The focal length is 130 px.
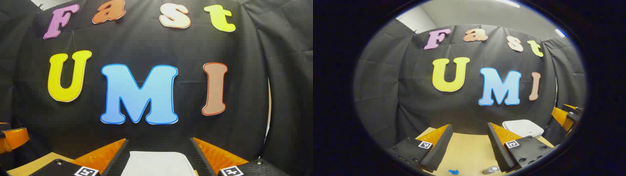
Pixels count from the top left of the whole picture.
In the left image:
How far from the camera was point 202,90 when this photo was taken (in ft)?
1.900

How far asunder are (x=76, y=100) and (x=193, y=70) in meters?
0.589

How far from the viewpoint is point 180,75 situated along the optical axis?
576mm

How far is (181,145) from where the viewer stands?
0.564m

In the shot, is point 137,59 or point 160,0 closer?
point 137,59

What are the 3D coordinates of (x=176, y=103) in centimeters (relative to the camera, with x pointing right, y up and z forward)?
(8.9, -8.1, 56.4)

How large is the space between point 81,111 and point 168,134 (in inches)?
17.11

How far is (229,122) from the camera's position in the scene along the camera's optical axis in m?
0.583

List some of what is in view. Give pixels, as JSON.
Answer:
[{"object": "lid", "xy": [155, 172]}]

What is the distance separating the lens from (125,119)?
1.772 feet

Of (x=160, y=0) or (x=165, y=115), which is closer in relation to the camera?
(x=165, y=115)

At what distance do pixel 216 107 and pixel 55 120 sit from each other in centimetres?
86.0

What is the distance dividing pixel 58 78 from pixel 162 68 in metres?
0.553

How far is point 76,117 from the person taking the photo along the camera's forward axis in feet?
1.764

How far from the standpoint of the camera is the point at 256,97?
21.26 inches

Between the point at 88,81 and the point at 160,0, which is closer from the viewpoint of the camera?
the point at 88,81

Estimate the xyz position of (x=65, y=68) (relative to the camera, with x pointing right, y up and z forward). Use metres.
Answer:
(-0.486, 0.115, 0.555)

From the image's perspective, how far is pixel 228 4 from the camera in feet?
2.121
